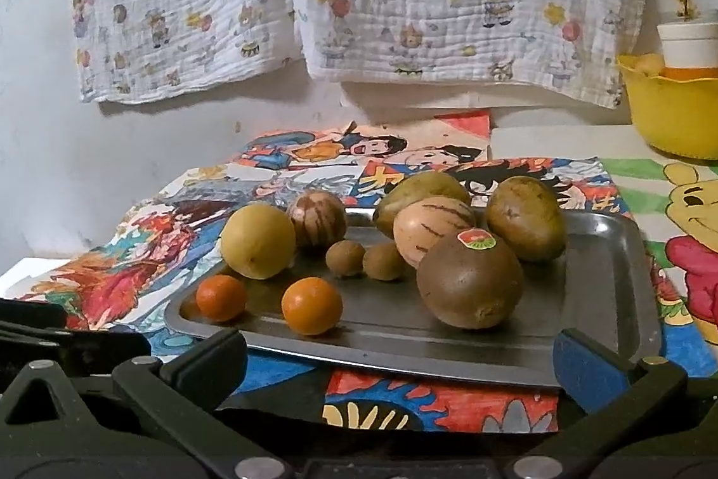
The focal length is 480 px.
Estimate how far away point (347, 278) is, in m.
0.34
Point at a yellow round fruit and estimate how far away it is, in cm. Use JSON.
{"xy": [259, 235], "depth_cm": 32.8}
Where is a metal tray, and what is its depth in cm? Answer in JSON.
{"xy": [600, 292], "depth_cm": 27.5}
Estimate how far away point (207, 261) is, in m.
0.39
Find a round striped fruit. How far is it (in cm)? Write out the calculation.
Location: (424, 223)
Edge pixels: (397, 246), (460, 201)
Size in the image = √((460 − 397)² + (246 − 201)²) = 77 px
Physical size ≈ 5.0 cm
Distance from the camera = focal length × physical size / size in the image = 480 × 5.0 / 77 = 31.2 cm
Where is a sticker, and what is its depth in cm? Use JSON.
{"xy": [481, 240], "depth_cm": 25.4}
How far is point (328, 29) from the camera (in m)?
0.58
